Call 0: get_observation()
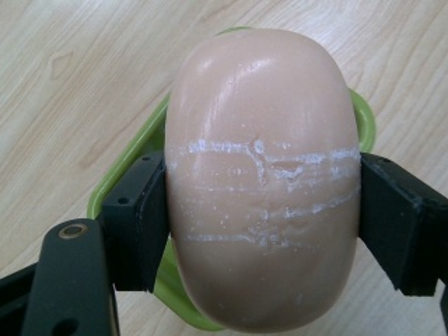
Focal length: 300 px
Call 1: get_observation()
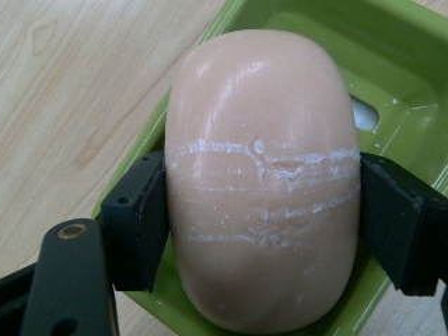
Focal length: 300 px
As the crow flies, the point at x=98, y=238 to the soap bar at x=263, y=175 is four centimetres.
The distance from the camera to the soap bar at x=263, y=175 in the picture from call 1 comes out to seven centimetres.
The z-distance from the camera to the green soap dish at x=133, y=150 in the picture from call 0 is fifteen centimetres.
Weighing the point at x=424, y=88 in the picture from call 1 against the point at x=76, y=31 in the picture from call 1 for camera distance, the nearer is the point at x=424, y=88 in the picture from call 1.
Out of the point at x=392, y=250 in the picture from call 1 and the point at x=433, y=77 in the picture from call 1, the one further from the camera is the point at x=433, y=77 in the picture from call 1.
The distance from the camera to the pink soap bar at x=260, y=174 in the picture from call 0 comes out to seven centimetres.
